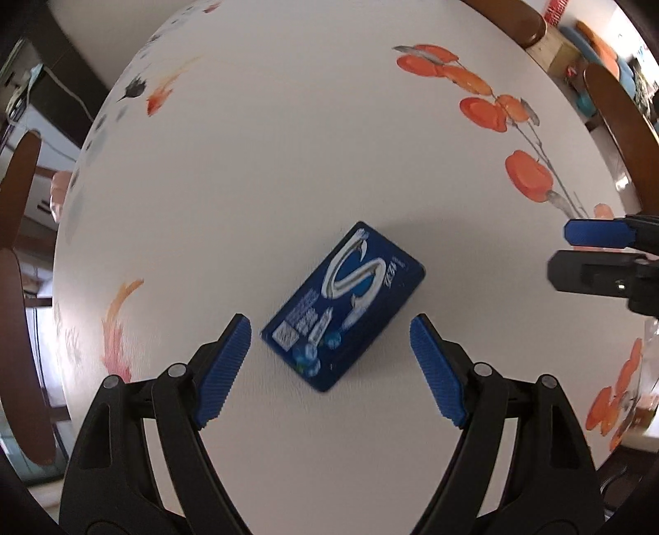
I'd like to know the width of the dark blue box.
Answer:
Just about 0.048 m.
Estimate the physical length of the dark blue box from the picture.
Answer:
It's 0.087 m long.
